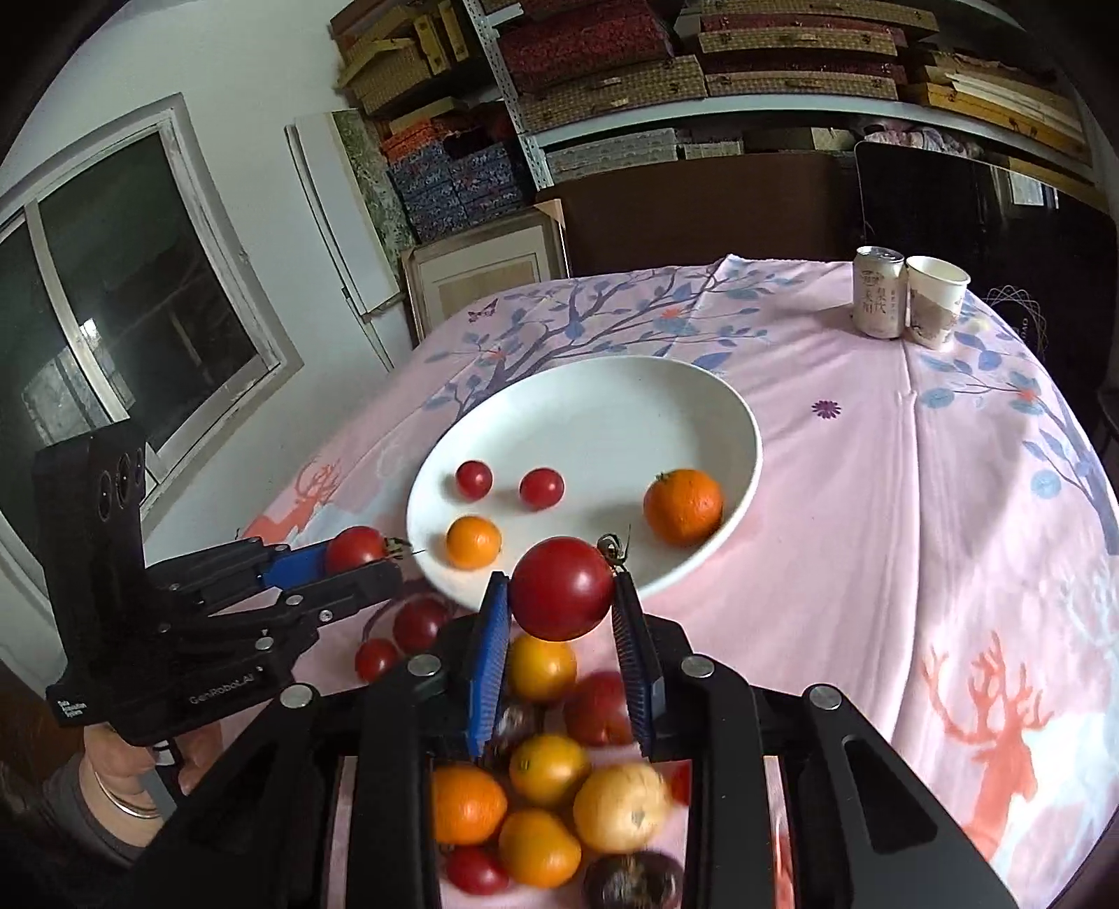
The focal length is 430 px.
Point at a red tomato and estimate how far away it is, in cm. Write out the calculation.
Position in the image: (561, 588)
Endpoints: (561, 537), (561, 642)
Size in the image = 642 - 537 = 105 px
Actual size ≈ 3.1 cm
Depth = focal length · actual size / size in the image = 430 · 3.1 / 105 = 12.7 cm
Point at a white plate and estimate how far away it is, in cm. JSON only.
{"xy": [595, 406], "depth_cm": 38.0}
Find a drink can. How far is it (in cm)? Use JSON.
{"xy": [878, 292], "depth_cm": 32.0}
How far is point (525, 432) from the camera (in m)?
0.385
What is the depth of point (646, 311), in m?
0.522
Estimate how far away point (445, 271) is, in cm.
135.9
